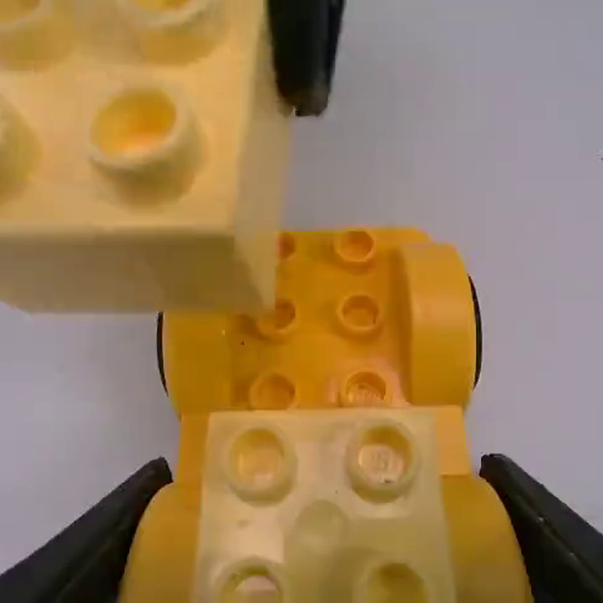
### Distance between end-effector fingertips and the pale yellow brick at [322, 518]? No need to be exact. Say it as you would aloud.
thirty-two millimetres

